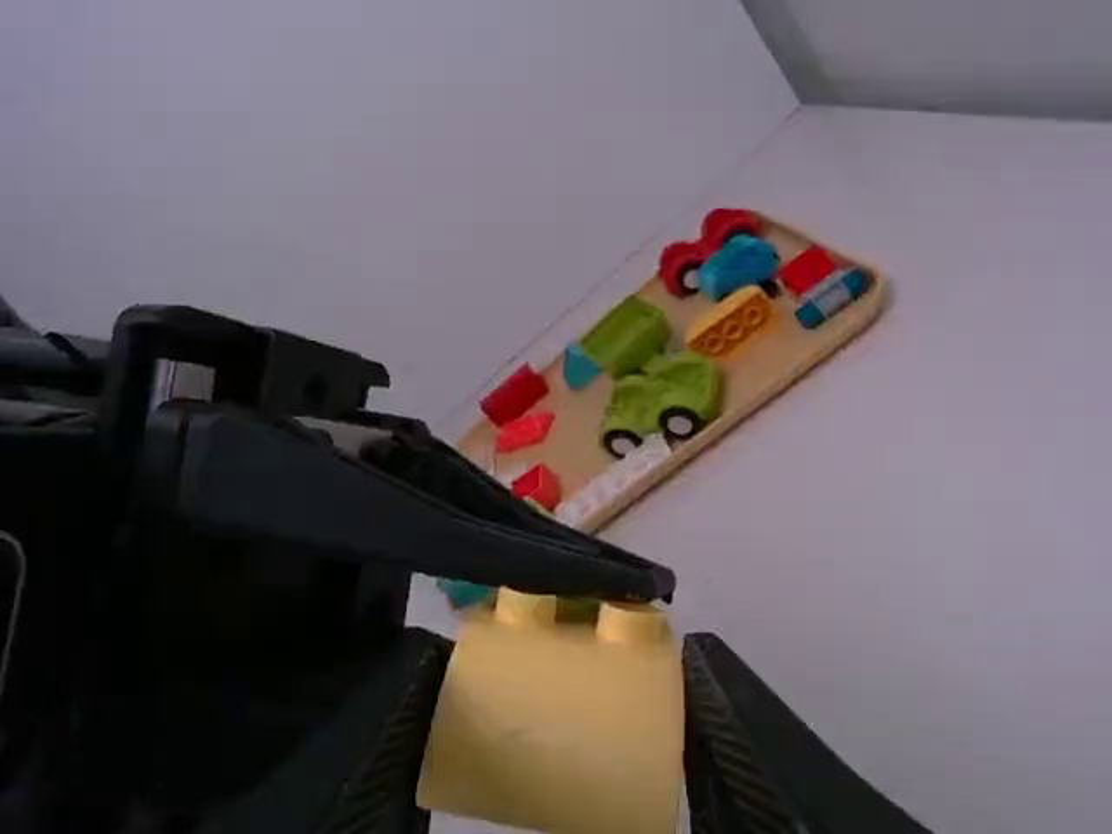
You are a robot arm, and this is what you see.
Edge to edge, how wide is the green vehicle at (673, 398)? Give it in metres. Approximately 0.086 metres.
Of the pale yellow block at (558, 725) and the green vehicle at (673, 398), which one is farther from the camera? The green vehicle.
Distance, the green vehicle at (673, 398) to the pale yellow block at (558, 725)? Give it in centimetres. Approximately 38.6 centimetres.
